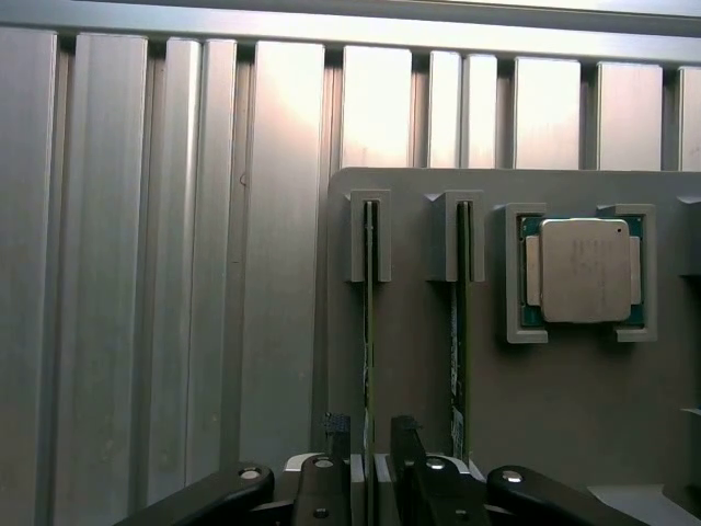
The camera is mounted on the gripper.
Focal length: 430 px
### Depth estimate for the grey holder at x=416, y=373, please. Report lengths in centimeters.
roughly 18.6 centimeters

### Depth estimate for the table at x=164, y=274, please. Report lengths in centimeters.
roughly 19.0 centimeters

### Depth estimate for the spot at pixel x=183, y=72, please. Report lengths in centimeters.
roughly 19.2 centimeters

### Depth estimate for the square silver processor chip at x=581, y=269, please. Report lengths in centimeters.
roughly 17.6 centimeters

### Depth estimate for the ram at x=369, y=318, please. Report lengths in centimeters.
roughly 16.4 centimeters

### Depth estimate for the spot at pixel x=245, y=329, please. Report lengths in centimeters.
roughly 19.0 centimeters

